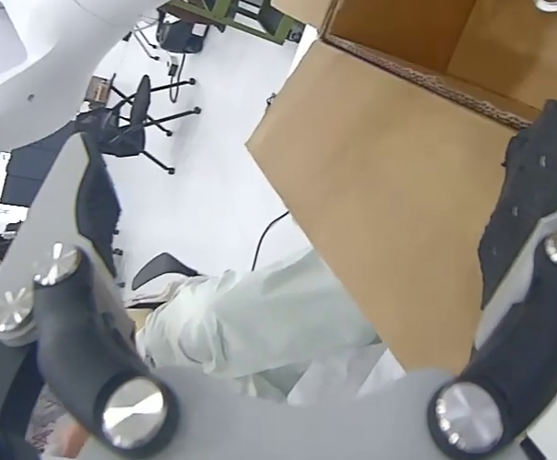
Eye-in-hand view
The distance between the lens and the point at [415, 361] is 8 in.
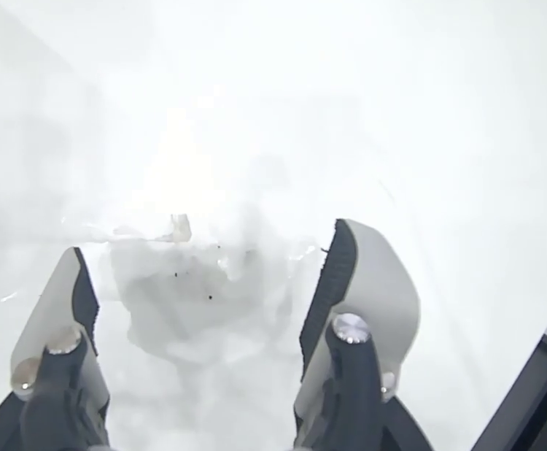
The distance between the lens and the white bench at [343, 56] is 6 in.
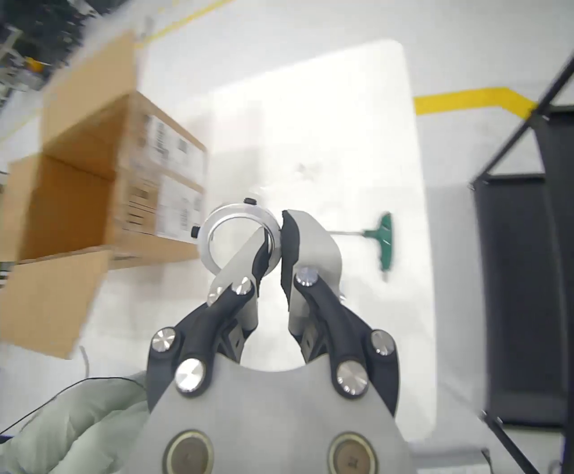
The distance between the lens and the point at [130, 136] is 11 in.
